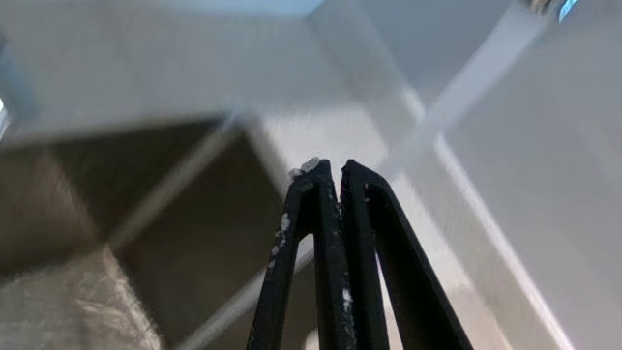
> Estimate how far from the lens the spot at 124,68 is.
about 18.2 in
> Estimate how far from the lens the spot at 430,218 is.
about 22.5 in
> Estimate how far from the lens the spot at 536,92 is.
about 21.4 in
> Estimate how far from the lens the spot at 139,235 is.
about 22.4 in
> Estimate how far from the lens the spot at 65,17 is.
about 17.6 in
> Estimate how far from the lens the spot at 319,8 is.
about 24.7 in
